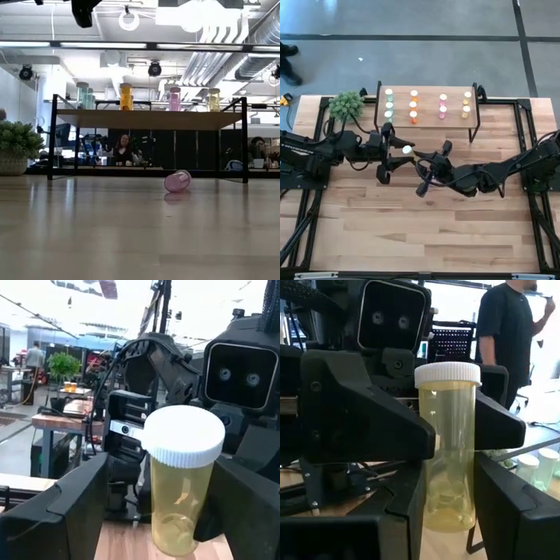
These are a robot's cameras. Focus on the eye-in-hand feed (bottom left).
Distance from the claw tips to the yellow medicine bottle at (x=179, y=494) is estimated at 2 cm.
